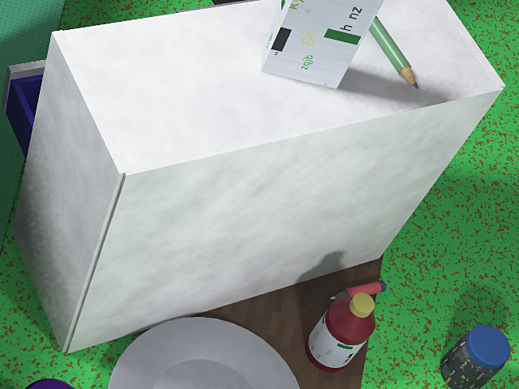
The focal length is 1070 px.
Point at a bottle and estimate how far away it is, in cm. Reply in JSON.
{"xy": [340, 332], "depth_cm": 139.6}
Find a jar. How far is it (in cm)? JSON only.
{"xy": [475, 358], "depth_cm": 145.0}
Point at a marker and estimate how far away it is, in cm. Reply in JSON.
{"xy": [364, 288], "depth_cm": 155.2}
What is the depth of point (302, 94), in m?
1.196
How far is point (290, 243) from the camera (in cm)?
140.5
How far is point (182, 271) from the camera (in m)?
1.323
